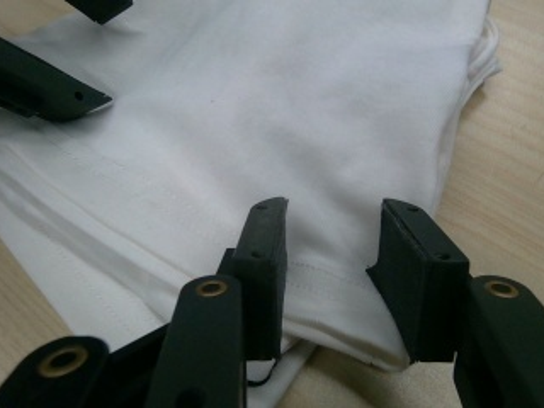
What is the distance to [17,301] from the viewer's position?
0.398ft

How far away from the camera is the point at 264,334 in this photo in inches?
2.84

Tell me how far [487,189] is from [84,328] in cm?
13.5

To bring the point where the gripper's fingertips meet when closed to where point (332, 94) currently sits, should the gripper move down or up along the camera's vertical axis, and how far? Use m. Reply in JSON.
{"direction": "up", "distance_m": 0.042}

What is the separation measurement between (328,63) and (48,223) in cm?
10.0

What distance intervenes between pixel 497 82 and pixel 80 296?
0.575ft

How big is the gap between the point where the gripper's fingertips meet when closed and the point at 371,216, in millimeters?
17

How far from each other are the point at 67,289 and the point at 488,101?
6.64 inches

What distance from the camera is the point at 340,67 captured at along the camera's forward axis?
12.3 centimetres

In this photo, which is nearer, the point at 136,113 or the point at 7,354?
the point at 7,354

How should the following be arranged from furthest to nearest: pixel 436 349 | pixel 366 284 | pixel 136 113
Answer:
pixel 136 113 > pixel 366 284 > pixel 436 349

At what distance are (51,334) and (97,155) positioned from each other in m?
0.057

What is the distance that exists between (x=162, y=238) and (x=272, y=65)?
0.067 meters

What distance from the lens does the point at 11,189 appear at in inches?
4.79

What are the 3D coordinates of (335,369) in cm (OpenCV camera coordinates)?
(1.8, 4.6, 10.1)

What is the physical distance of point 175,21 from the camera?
0.165 metres

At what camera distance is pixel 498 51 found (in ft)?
0.534

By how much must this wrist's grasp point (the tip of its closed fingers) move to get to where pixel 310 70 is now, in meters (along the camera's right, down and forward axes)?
(-0.004, -0.051, 0.012)

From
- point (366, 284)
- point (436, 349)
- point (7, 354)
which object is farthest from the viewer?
point (7, 354)

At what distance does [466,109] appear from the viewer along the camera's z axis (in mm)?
147

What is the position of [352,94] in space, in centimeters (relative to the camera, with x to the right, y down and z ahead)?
(2.6, -3.5, 11.5)

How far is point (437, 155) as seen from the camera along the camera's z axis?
0.102 meters

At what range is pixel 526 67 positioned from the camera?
15.7 centimetres

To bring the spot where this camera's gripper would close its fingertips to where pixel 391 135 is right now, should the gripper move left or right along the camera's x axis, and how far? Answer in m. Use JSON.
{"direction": "right", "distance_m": 0.018}

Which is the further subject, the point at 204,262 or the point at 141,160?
the point at 141,160

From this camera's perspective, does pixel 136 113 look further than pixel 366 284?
Yes

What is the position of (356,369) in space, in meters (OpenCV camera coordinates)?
(0.023, 0.045, 0.098)
